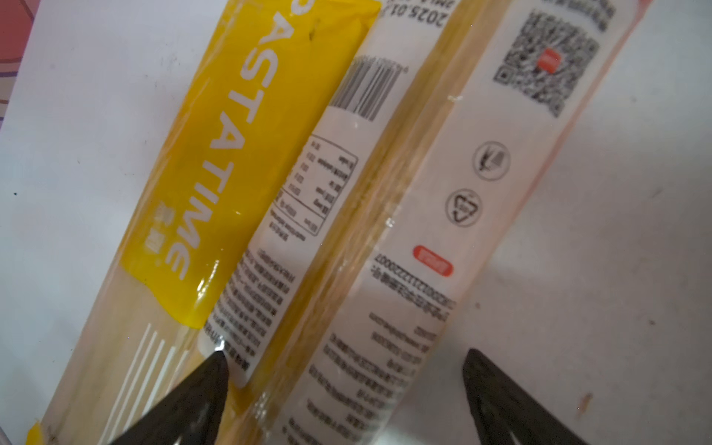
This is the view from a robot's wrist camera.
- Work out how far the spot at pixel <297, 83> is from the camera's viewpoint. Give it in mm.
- 101 mm
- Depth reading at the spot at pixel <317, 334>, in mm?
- 84 mm
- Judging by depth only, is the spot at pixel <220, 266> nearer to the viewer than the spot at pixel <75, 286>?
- yes
